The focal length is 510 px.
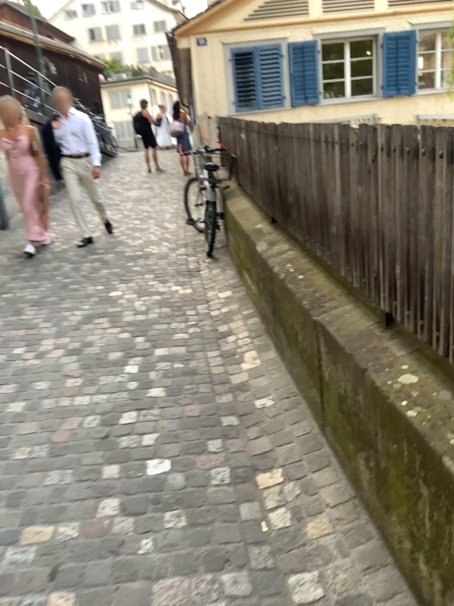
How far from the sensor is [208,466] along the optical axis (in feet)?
7.06

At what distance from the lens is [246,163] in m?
4.22

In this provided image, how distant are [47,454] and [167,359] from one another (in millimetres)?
982

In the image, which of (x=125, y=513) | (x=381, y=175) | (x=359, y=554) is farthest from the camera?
(x=125, y=513)

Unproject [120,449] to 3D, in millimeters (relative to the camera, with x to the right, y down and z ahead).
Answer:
(-481, 666, 2285)

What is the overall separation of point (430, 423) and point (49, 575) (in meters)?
1.31

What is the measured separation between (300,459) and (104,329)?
194 centimetres

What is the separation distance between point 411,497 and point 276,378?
4.55ft

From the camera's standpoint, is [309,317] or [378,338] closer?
[378,338]

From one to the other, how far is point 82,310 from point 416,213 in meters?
3.08

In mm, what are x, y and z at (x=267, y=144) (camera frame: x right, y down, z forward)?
(240, -957, 3113)

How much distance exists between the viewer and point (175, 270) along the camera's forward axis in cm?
475

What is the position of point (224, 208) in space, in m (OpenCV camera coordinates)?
(-0.03, -0.83, 4.56)

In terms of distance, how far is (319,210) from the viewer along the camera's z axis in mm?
2191

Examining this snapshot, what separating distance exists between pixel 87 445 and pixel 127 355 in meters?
0.91

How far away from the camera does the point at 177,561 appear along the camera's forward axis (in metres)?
1.71

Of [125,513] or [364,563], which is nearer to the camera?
[364,563]

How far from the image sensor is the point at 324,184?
2.08 metres

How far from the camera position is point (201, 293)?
4105mm

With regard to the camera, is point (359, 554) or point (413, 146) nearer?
point (413, 146)

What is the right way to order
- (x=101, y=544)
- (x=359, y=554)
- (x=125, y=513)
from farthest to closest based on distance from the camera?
(x=125, y=513) > (x=101, y=544) > (x=359, y=554)

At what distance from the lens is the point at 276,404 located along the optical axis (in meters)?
2.48

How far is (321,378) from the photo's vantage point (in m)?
2.04
